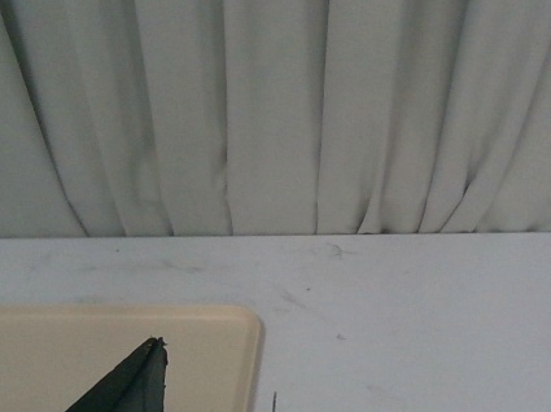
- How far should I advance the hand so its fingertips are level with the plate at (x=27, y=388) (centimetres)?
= 22.5
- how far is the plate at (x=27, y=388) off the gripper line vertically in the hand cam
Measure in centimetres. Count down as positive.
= 26.2
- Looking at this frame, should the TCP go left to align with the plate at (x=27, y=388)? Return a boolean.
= true
